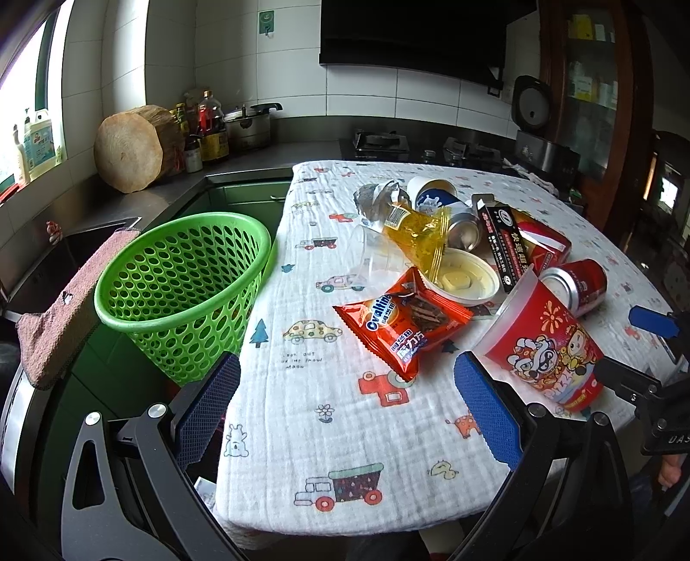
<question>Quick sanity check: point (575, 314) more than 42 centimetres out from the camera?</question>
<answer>no</answer>
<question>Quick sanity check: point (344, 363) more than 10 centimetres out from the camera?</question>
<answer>yes</answer>
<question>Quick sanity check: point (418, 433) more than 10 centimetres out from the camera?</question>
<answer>yes</answer>
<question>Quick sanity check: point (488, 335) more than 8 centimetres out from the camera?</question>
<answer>yes</answer>
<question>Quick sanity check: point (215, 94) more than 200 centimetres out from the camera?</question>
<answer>no</answer>
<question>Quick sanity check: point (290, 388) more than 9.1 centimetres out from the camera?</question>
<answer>yes</answer>
